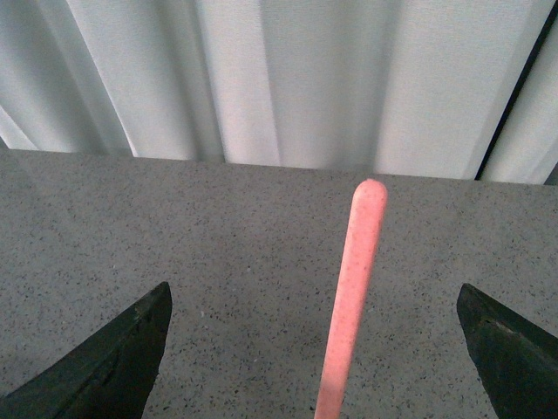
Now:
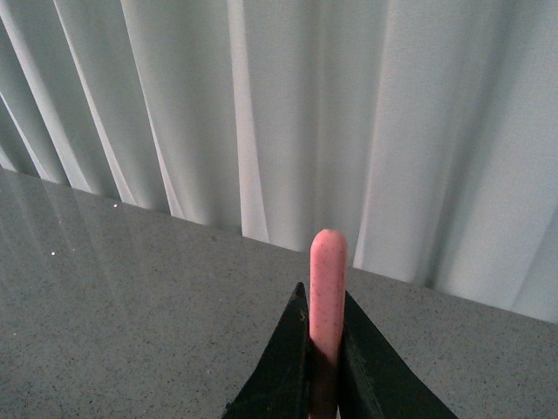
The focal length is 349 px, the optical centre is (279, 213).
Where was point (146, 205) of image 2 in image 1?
out of view
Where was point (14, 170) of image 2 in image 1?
out of view
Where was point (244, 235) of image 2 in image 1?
[8, 146]
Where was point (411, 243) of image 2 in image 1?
[170, 119]
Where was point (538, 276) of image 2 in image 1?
[285, 130]
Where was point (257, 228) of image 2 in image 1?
[13, 133]
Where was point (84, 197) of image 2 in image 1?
out of view
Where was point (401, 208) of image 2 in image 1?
[137, 76]
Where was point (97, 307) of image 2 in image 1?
out of view
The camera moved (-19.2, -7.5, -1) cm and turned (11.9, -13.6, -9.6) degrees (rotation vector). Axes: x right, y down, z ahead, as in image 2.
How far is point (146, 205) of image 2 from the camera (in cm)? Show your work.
Match in image 1: out of view, so can't triangulate
Depth ≈ 68.0 cm
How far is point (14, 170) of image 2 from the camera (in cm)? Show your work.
Match in image 1: out of view, so can't triangulate
Depth ≈ 87.7 cm
